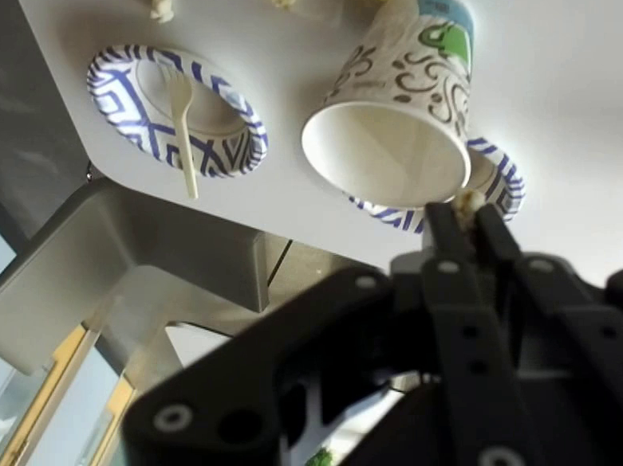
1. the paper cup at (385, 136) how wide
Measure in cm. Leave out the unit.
7.3
